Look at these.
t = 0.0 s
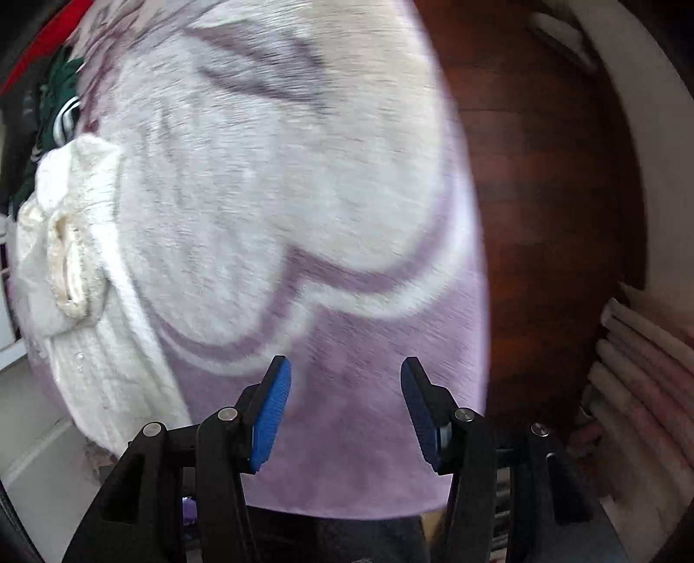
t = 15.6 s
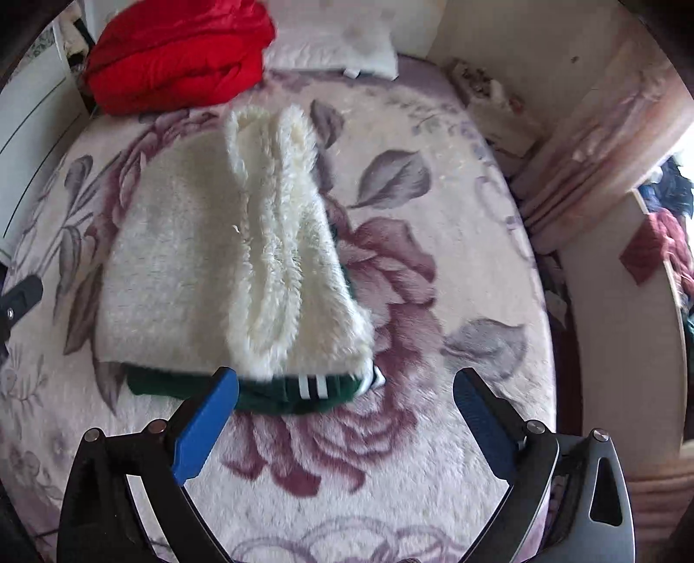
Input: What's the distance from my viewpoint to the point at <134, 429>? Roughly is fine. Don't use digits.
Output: thirty-five centimetres
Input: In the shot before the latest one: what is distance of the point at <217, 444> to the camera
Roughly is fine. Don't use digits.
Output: six centimetres
